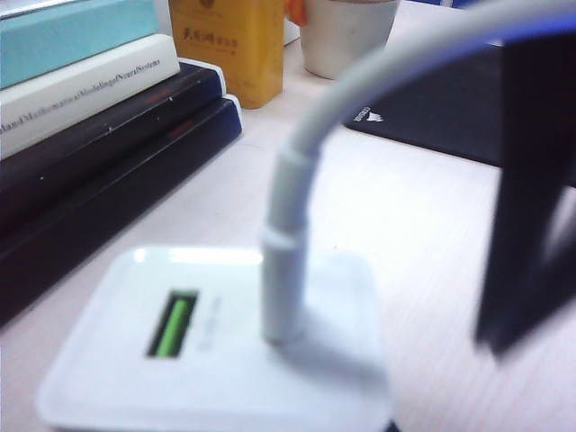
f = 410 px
Tell me which of the point at 54,94 and the point at 439,109 is more distant from the lens.
The point at 439,109

The point at 287,76 vs the point at 25,182: is the first one nearer the camera? Answer yes or no.
No

Is the point at 403,340 nearer to the camera than the point at 530,286, or the other way round?
The point at 530,286

How far do you reckon the point at 439,109 is from the point at 403,340?
~24.5cm

Please verify whether the lens is less than 10cm from the point at 20,385. Answer yes or no.
No

